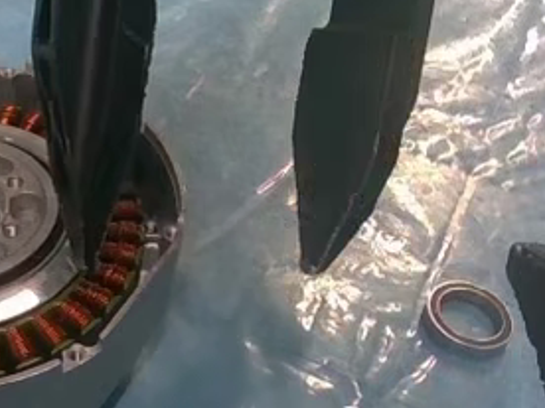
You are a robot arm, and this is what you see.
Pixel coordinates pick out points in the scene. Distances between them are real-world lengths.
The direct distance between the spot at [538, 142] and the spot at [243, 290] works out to 12.4 cm.
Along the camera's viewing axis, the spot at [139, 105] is 13.8 cm out.
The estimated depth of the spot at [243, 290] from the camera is 19.7 cm.
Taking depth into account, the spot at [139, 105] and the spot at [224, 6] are 17.1 cm apart.
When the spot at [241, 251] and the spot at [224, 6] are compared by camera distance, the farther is the spot at [224, 6].
